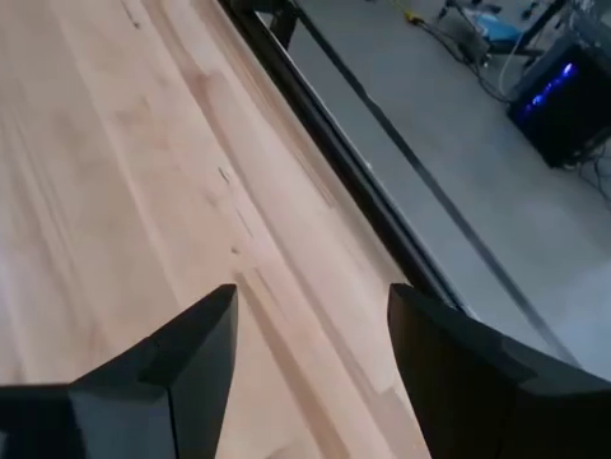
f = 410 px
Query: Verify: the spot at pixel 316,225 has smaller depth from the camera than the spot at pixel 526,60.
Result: Yep.
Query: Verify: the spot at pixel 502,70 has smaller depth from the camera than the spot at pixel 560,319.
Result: Nope.
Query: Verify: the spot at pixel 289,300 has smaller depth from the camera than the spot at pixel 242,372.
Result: Nope.
